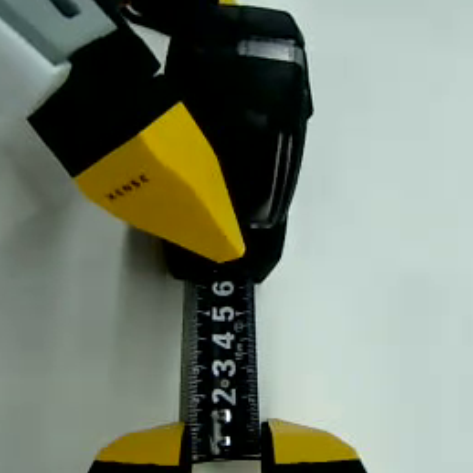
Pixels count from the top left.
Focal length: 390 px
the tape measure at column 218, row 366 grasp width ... 1.0 in.
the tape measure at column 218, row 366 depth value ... 4.9 in.
